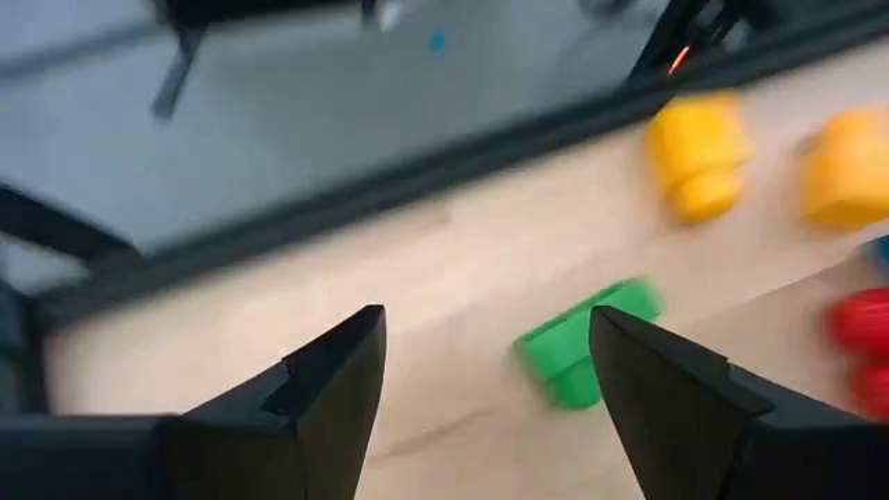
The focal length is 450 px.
1. Horizontal and vertical move so the jaws point at the large yellow studded brick located at (848, 159)? Report lengths in cm.
right by 19 and up by 2
2. What forward distance along the gripper's axis separates the fingertips from the large yellow studded brick located at (848, 159)? Report lengths in cm.
13
